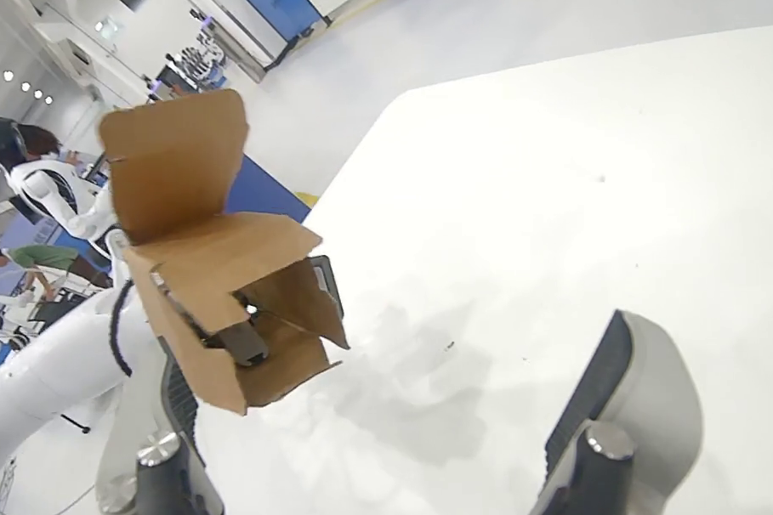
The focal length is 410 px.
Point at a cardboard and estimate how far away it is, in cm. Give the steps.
Pixel: (173, 155)
Endpoints: (167, 101), (279, 398)
Size in the image = sqrt((279 - 167)^2 + (398 - 101)^2) = 317 px
Actual size ≈ 16.8 cm
Depth = focal length * actual size / size in the image = 410 * 16.8 / 317 = 21.7 cm
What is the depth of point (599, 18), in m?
1.63
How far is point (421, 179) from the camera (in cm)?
57.8
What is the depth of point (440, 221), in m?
0.50
